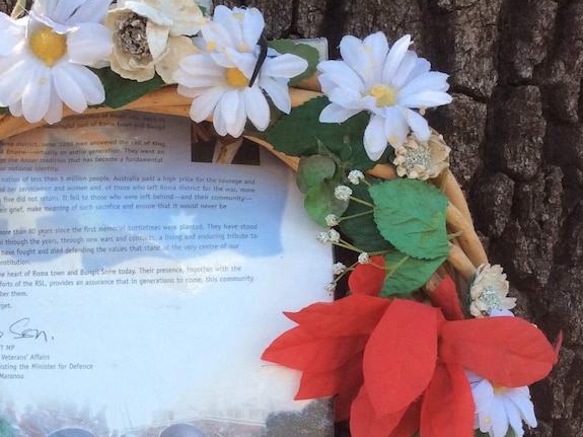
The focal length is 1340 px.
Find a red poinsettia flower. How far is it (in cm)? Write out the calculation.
Position in the image: (405, 363)
Edge pixels: (263, 354), (548, 372)
Size in the image = √((548 - 263)² + (372 - 354)²) = 286 px
Actual size ≈ 14.2 cm
Depth = focal length · actual size / size in the image = 1340 · 14.2 / 286 = 66.5 cm
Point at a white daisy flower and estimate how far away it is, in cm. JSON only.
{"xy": [45, 50], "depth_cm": 65.2}
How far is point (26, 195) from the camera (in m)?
0.702
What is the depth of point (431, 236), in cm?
67.3
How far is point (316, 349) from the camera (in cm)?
67.9
